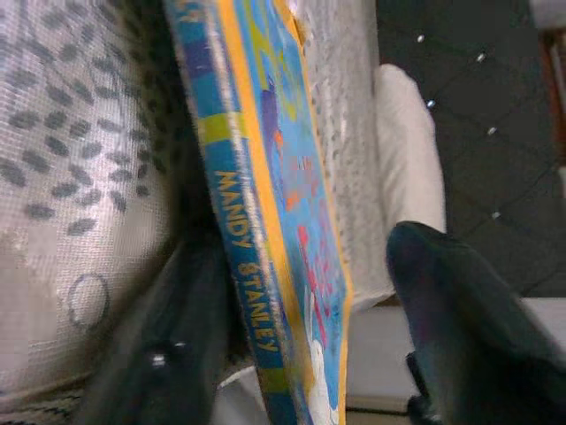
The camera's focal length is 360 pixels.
Which lies at the greater depth: the spot at pixel 301,311 or the spot at pixel 49,251? spot at pixel 301,311
Of the spot at pixel 41,166 and the spot at pixel 166,158, which one is farther from the camera? spot at pixel 166,158
The spot at pixel 86,260 is less than 30 mm from camera, true? Reply YES or NO. NO
How far does the camera sit from the spot at pixel 49,312, in millimeters? Number only. 61
depth from camera for the spot at pixel 67,69
[millimeters] Number only. 67
How far apart are the spot at pixel 67,69 and the spot at pixel 301,311 in real space, point to point, in millimeters? Number only. 75
What is the direct line distance between the spot at pixel 86,260 and the spot at pixel 166,158, in millimeters? Number only. 31
